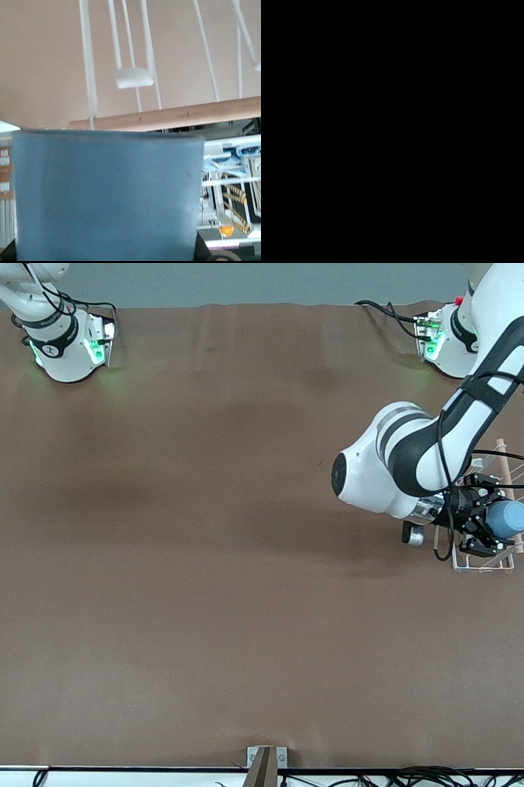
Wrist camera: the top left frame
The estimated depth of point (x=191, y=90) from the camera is 677 mm.
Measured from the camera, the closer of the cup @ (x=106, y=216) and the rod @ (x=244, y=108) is the cup.
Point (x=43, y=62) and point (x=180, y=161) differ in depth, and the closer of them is point (x=180, y=161).
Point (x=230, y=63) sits 544 mm from the camera.
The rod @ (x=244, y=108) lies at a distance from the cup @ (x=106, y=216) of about 135 mm.
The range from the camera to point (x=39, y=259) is 90 mm.
